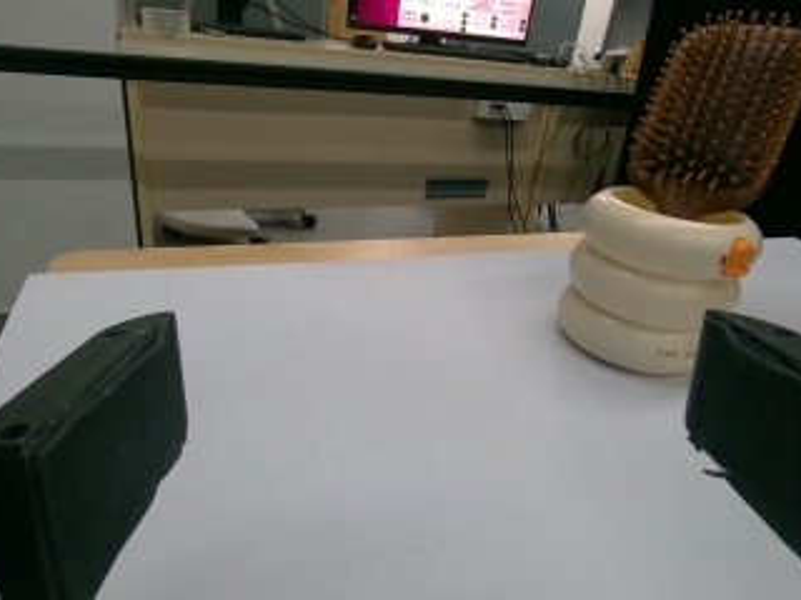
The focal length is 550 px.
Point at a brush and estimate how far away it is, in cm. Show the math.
Position in the image: (734, 81)
Edges: (657, 84), (786, 139)
Span in the image = sqrt((786 - 657)^2 + (139 - 84)^2) = 140 px
Physical span: about 8.4 cm
Distance from the camera = focal length * physical span / span in the image = 550 * 8.4 / 140 = 33.0 cm
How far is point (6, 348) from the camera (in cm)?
30.1
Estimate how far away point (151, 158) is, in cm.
133.9
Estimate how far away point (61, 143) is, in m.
1.22
